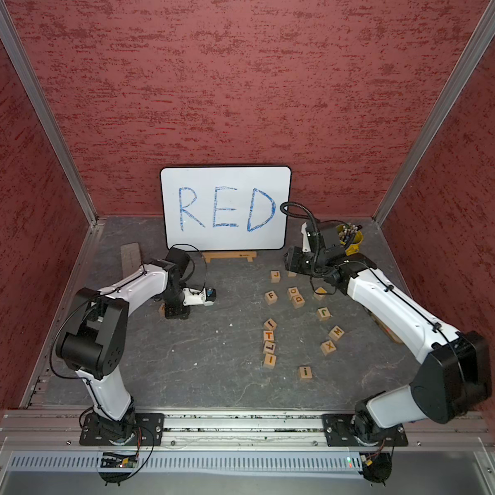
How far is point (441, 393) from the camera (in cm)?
43.1
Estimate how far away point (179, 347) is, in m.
0.891
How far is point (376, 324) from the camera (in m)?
0.939
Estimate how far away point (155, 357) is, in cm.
87.4
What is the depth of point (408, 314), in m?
0.490
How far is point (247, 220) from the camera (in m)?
1.014
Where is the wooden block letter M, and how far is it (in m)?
(336, 332), 0.899 m
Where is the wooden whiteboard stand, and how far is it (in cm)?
(208, 255), 104.6 cm
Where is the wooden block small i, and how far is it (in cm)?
(305, 372), 82.3 cm
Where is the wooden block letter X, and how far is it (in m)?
(327, 348), 0.867 m
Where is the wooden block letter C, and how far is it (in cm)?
(323, 314), 93.2 cm
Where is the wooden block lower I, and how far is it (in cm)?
(270, 359), 84.3 cm
